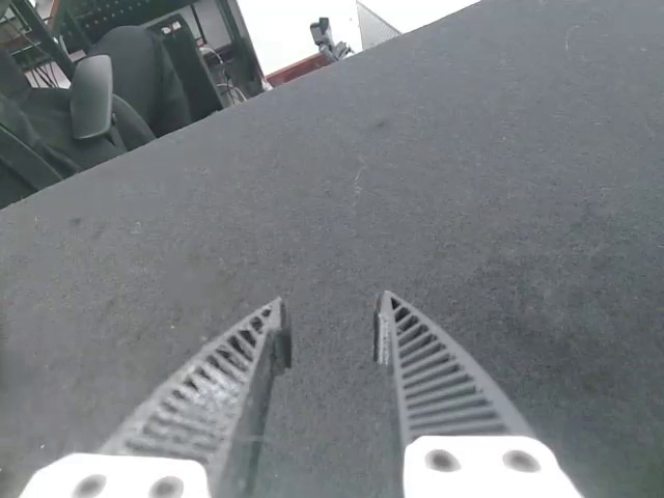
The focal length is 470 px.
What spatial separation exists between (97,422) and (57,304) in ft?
0.32

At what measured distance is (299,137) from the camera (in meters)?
0.35

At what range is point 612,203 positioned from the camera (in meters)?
0.25

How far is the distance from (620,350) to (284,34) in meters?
1.26

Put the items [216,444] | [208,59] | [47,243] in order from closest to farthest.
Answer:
[216,444] → [47,243] → [208,59]

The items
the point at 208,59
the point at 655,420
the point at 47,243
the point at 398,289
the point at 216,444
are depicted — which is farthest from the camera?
the point at 208,59

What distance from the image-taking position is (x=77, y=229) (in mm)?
351

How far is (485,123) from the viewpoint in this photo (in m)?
0.31

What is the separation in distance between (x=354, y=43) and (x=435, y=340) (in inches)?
44.11

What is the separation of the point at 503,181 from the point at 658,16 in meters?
0.20

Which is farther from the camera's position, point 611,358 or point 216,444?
point 611,358

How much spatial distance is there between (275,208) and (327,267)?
0.07m

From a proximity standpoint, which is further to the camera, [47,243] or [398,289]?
[47,243]

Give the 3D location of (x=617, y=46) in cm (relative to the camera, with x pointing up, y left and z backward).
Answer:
(13.9, -20.4, -32.8)

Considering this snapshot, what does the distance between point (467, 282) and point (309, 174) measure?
135mm

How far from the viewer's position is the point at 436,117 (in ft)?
1.08

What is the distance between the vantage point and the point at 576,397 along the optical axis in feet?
0.66

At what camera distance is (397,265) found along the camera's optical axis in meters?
0.26

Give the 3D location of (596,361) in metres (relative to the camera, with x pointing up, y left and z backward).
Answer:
(-0.051, -0.118, -0.207)

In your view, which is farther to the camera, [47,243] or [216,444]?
[47,243]

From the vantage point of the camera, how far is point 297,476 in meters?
0.21

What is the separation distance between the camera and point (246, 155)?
1.169 ft

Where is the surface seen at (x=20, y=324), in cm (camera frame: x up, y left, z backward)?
(-5.1, 19.8, -30.7)
